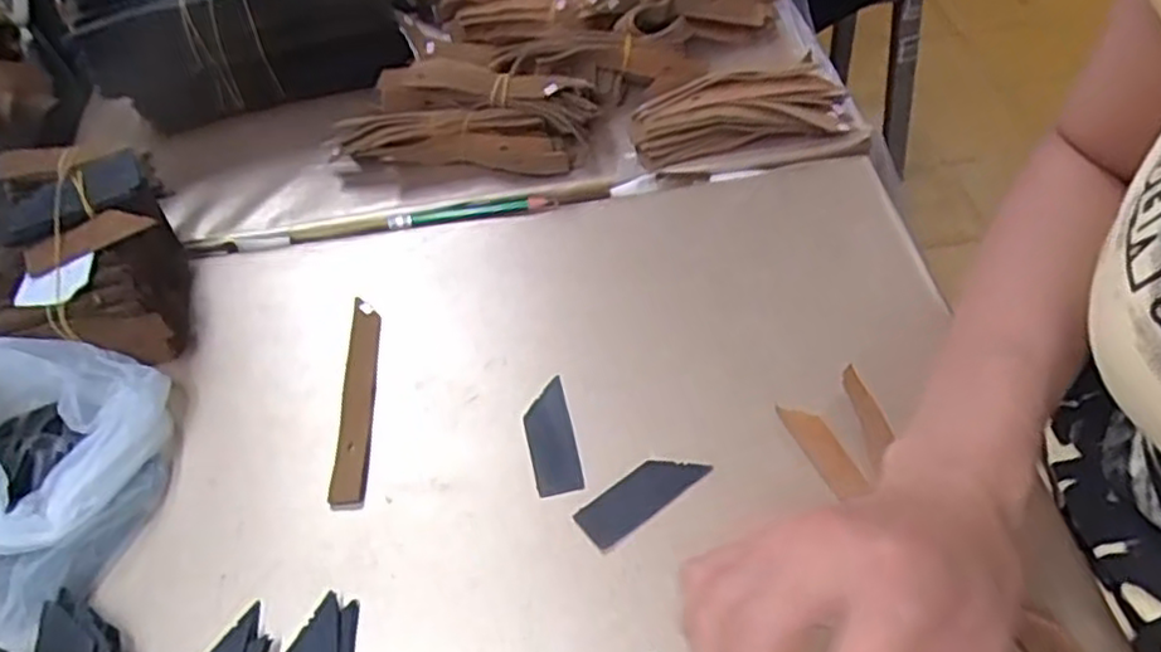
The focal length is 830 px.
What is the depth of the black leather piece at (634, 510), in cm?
39.1
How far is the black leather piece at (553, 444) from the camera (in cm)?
42.0
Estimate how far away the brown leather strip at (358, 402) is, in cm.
43.6
